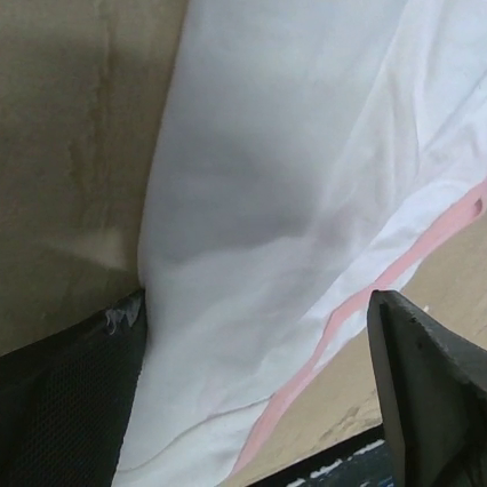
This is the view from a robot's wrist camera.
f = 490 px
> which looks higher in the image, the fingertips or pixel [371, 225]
In the image, pixel [371, 225] appears higher than the fingertips.
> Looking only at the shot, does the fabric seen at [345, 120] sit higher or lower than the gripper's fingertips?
The fabric seen at [345, 120] is higher in the shot.
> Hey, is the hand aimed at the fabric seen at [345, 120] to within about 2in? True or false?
True.
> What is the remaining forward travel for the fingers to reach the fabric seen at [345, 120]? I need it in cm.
4.5cm more.
